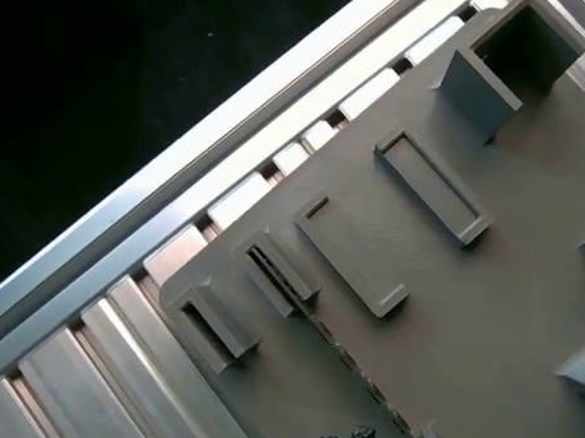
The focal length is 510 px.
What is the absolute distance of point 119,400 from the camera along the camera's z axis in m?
0.236

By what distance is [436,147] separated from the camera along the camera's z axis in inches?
8.89

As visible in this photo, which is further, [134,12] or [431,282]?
[134,12]

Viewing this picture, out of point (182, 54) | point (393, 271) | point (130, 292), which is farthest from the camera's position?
point (182, 54)

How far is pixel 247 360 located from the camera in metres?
0.225

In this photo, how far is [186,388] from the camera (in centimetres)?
23.2

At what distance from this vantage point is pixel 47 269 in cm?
24.6

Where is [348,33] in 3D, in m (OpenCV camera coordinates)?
(0.027, -0.088, 0.244)

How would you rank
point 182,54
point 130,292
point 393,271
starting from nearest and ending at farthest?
point 393,271 → point 130,292 → point 182,54

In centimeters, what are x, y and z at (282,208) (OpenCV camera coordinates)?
(-0.4, -0.5, 23.1)

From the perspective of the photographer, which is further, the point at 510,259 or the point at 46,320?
the point at 46,320

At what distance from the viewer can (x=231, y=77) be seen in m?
1.113

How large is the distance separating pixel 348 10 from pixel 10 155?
44.19 inches

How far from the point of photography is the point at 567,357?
20.9 cm

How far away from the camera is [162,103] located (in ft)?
3.694

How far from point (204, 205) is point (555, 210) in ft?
0.518

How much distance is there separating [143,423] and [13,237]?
1.054 m

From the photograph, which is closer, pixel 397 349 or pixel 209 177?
pixel 397 349

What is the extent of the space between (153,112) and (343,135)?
3.185ft

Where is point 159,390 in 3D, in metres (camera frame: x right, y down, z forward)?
(-0.062, 0.080, 0.234)

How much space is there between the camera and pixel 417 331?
21.7 cm

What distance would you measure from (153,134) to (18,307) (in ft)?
3.009

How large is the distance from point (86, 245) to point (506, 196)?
19.7 centimetres
